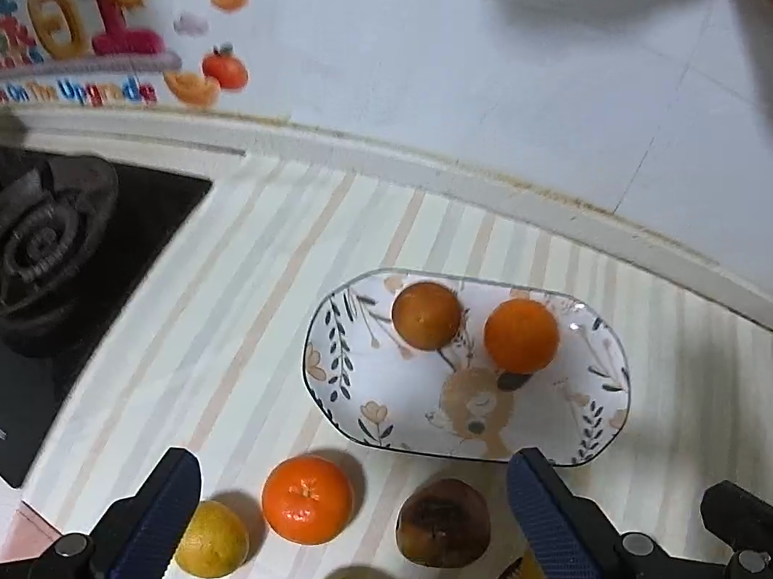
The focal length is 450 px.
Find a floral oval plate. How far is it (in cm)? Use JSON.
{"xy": [369, 409], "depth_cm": 35.0}
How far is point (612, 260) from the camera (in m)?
0.427
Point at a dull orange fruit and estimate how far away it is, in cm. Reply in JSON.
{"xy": [426, 316], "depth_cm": 33.6}
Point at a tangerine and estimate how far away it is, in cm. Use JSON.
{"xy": [306, 500], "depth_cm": 28.0}
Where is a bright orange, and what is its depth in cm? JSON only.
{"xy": [521, 336], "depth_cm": 32.9}
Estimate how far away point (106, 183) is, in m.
0.434
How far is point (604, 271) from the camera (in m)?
0.421
